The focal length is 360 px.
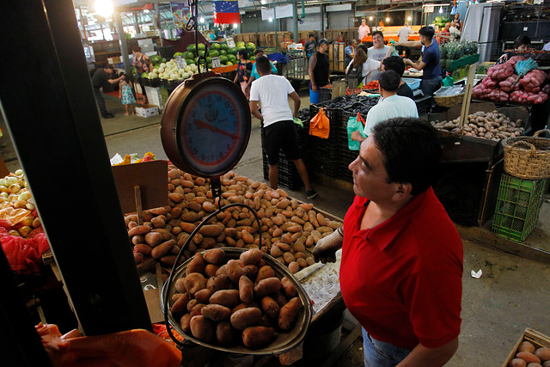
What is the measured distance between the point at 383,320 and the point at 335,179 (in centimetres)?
391

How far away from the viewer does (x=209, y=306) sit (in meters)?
1.46

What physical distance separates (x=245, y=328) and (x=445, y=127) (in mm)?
3722

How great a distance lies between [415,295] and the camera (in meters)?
1.28

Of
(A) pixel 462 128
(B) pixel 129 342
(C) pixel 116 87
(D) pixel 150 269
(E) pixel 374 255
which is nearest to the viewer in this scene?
(B) pixel 129 342

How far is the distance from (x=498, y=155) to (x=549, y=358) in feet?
7.35

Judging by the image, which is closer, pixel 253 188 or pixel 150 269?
pixel 150 269

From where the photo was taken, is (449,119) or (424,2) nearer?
(449,119)

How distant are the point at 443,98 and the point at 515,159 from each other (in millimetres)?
2124

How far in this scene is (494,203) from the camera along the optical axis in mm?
4184

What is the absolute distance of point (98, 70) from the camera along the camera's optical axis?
33.5ft

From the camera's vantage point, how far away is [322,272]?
96.0 inches

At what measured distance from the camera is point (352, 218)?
1.76 metres

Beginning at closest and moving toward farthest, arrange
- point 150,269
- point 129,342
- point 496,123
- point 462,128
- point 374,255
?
point 129,342
point 374,255
point 150,269
point 462,128
point 496,123

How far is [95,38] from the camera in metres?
33.0

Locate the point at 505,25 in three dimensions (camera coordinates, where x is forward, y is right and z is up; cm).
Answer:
(1247, 805, 551)

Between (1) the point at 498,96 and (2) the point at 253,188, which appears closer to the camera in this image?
(2) the point at 253,188

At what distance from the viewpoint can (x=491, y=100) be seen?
17.6 ft

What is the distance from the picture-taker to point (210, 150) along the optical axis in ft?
5.01

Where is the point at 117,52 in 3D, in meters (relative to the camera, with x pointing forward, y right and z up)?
(13.24, -5.84, 4.84)

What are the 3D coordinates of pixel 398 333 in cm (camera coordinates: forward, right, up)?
(152, 53, -64)

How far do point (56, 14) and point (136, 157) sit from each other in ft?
9.76

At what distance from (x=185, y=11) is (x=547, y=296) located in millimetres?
20193
